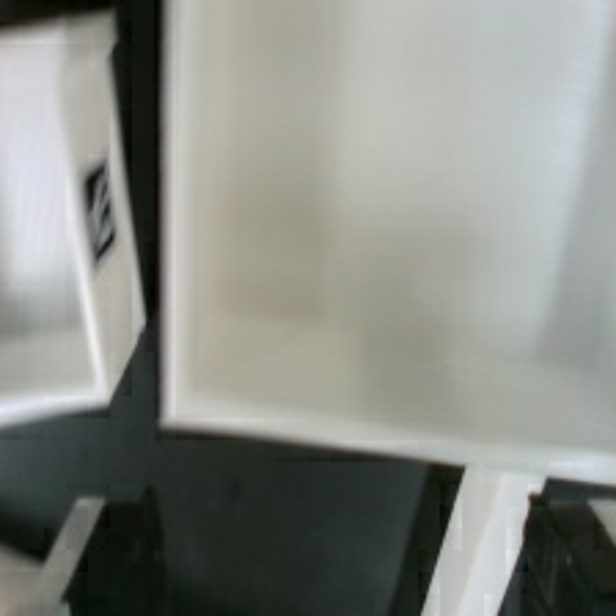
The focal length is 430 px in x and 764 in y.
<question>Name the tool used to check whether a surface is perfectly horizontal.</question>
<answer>A spirit level</answer>
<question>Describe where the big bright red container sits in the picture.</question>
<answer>The big container isn't red but white, and it fills the upper right of the picture.</answer>
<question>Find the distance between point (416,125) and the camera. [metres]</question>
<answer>Point (416,125) sits about 0.202 m away.</answer>
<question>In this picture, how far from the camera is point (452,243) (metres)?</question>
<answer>Maybe 0.215 m.</answer>
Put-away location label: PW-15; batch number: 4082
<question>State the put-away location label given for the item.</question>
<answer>The put-away location label is PW-15.</answer>
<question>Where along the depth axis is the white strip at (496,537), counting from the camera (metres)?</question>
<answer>I'd say 0.219 m.</answer>
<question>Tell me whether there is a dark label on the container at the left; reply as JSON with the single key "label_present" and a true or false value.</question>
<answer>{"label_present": true}</answer>
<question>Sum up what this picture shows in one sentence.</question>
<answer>A blurry close view shows two open white containers, the left one with a black-and-white label on its side, over a dark surface.</answer>
